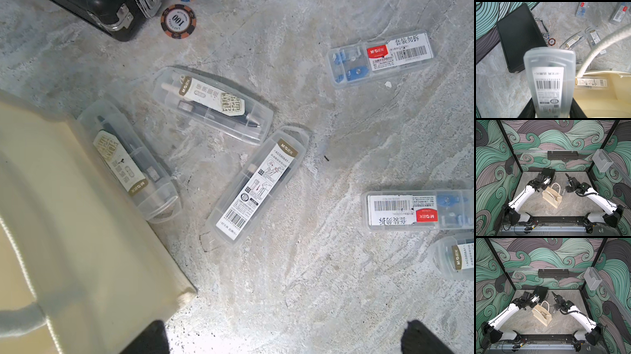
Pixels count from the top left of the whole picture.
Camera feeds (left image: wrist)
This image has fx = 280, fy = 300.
From the image, the width of the poker chip at (178,19) is estimated at 0.041 m.
